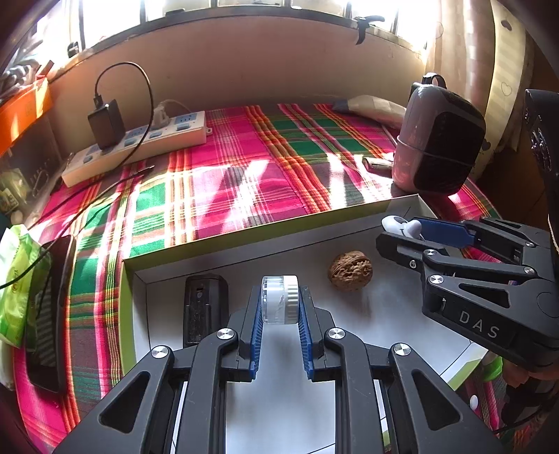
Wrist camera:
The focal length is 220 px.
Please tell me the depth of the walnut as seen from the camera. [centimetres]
13.0 centimetres.
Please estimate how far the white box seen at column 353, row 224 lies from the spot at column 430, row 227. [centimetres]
6.4 centimetres.
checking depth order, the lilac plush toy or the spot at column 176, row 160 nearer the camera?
Not in this picture.
